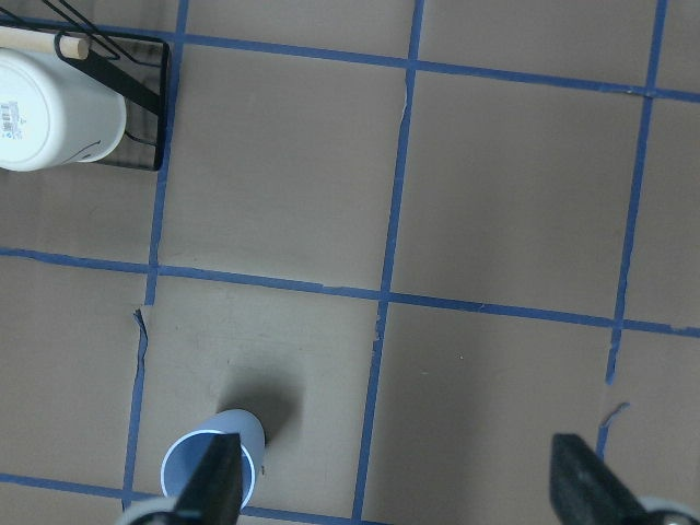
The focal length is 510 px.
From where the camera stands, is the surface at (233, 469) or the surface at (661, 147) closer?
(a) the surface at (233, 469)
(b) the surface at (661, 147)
(a) the surface at (233, 469)
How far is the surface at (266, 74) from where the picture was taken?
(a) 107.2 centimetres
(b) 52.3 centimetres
(b) 52.3 centimetres
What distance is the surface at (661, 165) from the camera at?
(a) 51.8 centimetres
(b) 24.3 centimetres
(a) 51.8 centimetres
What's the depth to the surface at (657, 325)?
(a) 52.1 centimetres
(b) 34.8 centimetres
(a) 52.1 centimetres
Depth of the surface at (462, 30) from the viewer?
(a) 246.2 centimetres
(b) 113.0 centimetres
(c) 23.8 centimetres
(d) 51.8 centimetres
(d) 51.8 centimetres
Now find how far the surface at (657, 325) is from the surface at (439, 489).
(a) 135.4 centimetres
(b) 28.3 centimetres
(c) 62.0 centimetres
(b) 28.3 centimetres
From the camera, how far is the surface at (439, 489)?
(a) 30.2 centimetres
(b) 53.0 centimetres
(b) 53.0 centimetres
